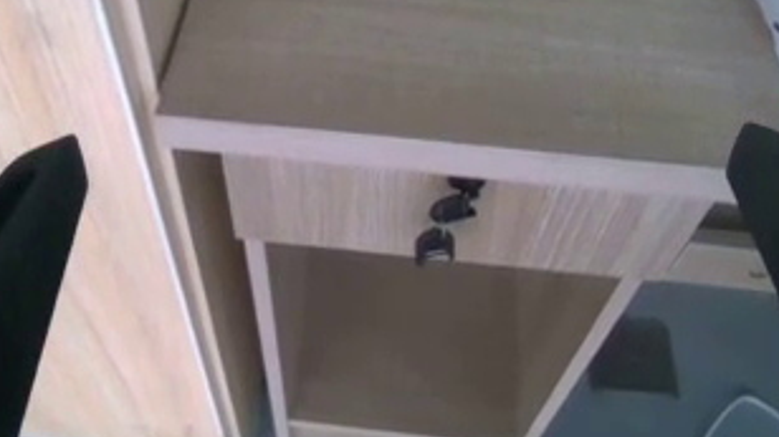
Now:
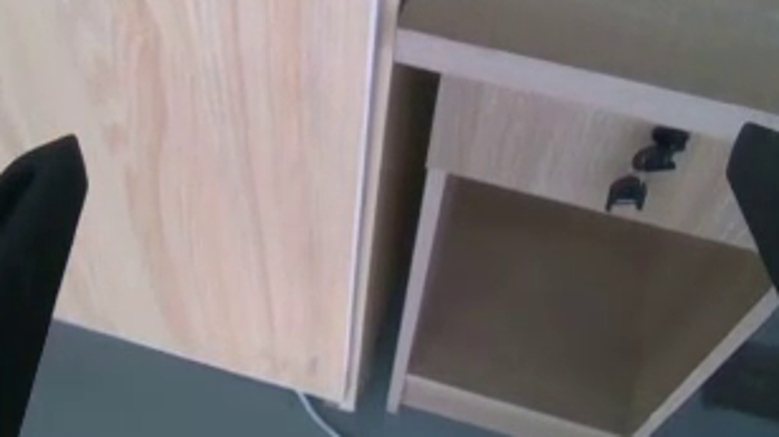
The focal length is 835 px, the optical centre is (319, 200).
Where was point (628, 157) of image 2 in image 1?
[427, 210]
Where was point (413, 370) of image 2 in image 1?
[295, 416]
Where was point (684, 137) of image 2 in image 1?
[478, 184]
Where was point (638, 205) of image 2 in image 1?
[449, 253]
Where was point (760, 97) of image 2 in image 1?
[541, 136]
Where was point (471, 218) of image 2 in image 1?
hidden
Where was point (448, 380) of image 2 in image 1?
[333, 420]
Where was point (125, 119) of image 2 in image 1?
out of view
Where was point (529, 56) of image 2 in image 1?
[299, 127]
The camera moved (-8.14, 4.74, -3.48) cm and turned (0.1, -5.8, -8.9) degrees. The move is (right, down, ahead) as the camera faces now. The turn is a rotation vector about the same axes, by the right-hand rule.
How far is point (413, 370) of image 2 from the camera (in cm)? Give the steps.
Match in image 1: (295, 416)
Lens distortion: small
With the camera's turn undone = (295, 416) rotated by (-0.1, 5.8, 8.9) degrees = (346, 418)
Parallax in x = 346 - 413 = -67 px
Pixels from centre = 346 - 319 = 27 px
Depth = (focal length · move right - pixels from centre · move ahead) / parallax = (835 · (-8.14) - 27 · (-3.48)) / (-67) = (-6796.9 - (-93.96)) / (-67) = -6702.94 / (-67) = 100.0 cm
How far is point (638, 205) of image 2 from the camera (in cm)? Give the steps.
Match in image 1: (449, 253)
Lens distortion: small
With the camera's turn undone = (449, 253) rotated by (-0.1, 5.8, 8.9) degrees = (527, 282)
Parallax in x = 527 - 638 = -111 px
Pixels from centre = 527 - 319 = 208 px
Depth = (focal length · move right - pixels from centre · move ahead) / parallax = (835 · (-8.14) - 208 · (-3.48)) / (-111) = (-6796.9 - (-723.84)) / (-111) = -6073.06 / (-111) = 54.7 cm
